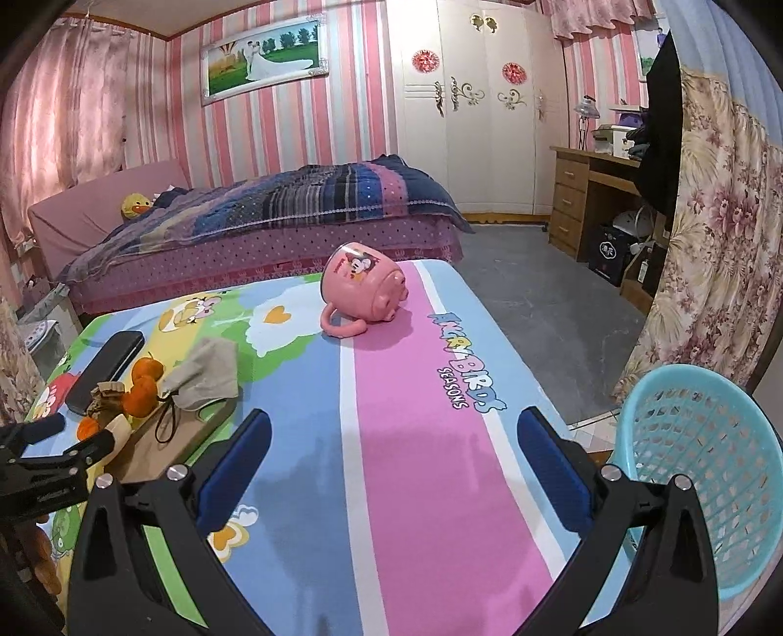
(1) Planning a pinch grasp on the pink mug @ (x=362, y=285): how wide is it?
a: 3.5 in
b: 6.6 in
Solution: a: 3.5 in
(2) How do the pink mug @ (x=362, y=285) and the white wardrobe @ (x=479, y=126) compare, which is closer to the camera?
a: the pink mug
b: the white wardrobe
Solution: a: the pink mug
